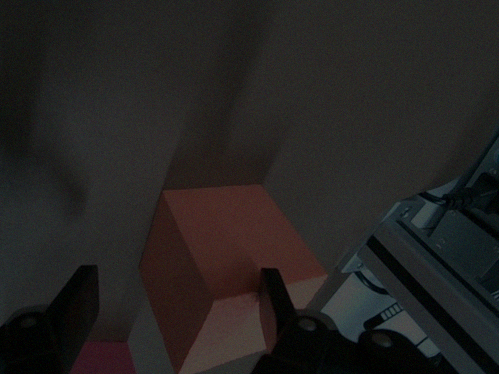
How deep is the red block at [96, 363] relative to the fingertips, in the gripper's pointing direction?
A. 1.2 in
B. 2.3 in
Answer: B. 2.3 in
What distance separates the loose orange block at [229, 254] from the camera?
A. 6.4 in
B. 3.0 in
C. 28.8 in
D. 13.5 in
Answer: A. 6.4 in
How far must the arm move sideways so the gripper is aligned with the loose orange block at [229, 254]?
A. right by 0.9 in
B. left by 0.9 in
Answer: A. right by 0.9 in
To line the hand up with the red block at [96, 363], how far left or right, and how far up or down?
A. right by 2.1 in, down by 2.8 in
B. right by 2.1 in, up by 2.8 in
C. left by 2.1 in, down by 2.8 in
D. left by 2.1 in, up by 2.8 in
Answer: C. left by 2.1 in, down by 2.8 in
